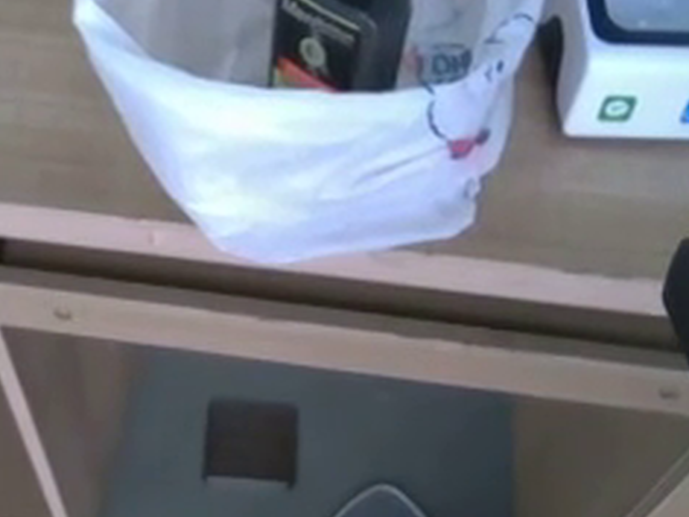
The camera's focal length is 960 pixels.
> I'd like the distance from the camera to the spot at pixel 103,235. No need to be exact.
50 cm
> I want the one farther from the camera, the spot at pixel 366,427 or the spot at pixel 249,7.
the spot at pixel 366,427
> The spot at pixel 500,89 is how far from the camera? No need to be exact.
48 cm
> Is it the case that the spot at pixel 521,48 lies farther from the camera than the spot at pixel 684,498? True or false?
false
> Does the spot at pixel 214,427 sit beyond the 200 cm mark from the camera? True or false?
false
